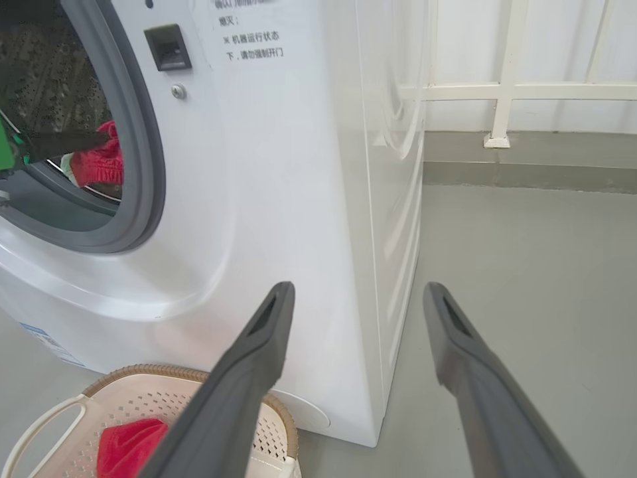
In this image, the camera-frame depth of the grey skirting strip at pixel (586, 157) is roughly 34.0 inches.
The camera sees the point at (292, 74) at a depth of 6.2 inches.
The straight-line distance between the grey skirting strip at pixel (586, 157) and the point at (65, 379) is 53.7 inches.
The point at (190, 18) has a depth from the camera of 7.0 inches.
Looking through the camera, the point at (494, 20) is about 35.5 inches away.
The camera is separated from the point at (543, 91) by 35.5 inches.
